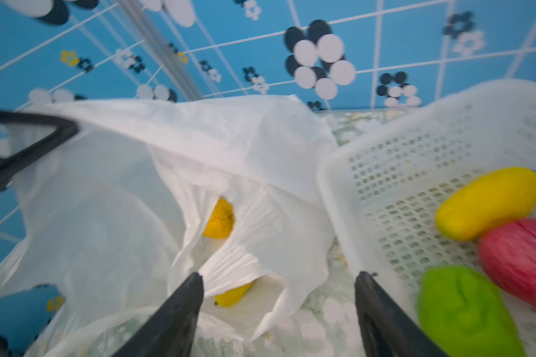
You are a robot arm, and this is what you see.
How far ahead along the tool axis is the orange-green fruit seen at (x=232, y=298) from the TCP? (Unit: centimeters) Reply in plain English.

Only counting the approach direction, the orange-green fruit seen at (x=232, y=298) is forward of the fingertip plane by 13.6 centimeters.

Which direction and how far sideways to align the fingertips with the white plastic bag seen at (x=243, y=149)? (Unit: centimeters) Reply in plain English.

The lateral move that lines the hand up with the white plastic bag seen at (x=243, y=149) is 3.2 centimeters to the left.

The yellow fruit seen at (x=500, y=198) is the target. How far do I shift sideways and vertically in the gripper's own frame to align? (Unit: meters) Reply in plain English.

In the gripper frame, pointing the fingers straight at the yellow fruit seen at (x=500, y=198) calls for a shift of 0.243 meters to the right and 0.048 meters down.

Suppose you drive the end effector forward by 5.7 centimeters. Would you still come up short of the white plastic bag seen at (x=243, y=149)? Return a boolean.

True

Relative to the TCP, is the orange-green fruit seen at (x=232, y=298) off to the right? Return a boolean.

False

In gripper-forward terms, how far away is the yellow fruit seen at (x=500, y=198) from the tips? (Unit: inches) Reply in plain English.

For the fingertips to be even with the yellow fruit seen at (x=500, y=198), the arm must advance 4.8 inches.

